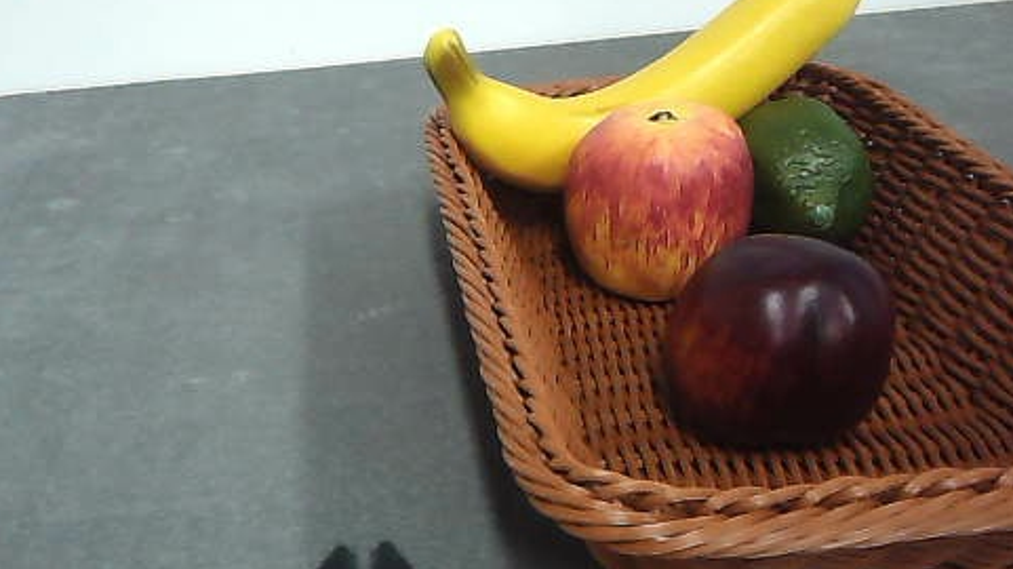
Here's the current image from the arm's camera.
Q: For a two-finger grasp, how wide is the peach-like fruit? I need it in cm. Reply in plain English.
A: I'd say 6.8 cm.
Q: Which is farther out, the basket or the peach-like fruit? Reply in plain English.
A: That would be the peach-like fruit.
